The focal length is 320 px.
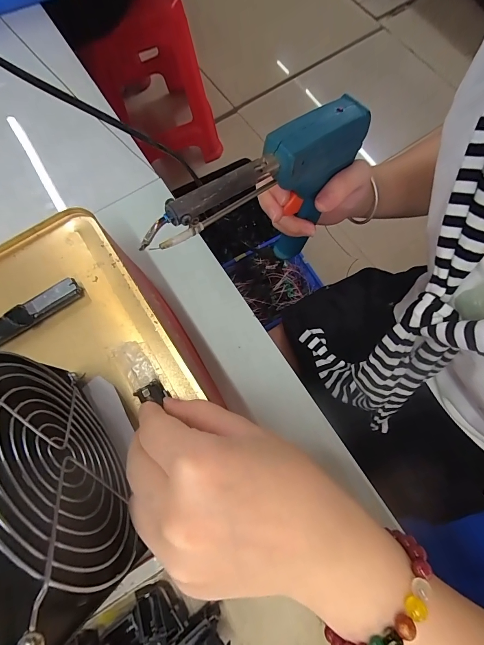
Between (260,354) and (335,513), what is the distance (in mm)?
152

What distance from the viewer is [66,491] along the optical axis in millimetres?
137

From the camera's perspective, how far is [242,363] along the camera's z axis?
0.284 meters

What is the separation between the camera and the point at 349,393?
401 mm

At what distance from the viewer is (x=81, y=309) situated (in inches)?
9.28

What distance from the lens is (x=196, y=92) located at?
1.046 metres

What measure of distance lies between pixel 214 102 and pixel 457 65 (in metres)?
1.280

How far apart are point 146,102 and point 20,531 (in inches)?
63.28

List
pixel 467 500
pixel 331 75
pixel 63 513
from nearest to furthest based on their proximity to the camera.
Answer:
pixel 63 513 → pixel 467 500 → pixel 331 75

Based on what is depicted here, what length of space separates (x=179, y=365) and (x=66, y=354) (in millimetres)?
81

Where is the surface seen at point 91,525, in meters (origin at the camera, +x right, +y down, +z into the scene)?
(-0.064, 0.087, 0.137)

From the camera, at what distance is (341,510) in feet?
0.488

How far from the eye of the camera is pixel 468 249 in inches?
9.21

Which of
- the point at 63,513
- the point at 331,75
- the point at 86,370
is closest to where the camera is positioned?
the point at 63,513

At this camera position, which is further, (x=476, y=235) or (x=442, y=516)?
(x=442, y=516)

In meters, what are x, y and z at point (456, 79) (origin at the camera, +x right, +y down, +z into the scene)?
(1.107, -1.251, 1.655)

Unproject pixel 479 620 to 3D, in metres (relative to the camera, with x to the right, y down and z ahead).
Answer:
(0.127, 0.159, 0.172)

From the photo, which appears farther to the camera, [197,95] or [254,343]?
[197,95]

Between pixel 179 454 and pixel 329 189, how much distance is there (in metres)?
0.221

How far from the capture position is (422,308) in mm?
257

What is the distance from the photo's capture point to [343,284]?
0.513m

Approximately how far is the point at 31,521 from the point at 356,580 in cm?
13.4

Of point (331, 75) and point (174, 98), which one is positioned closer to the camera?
point (174, 98)
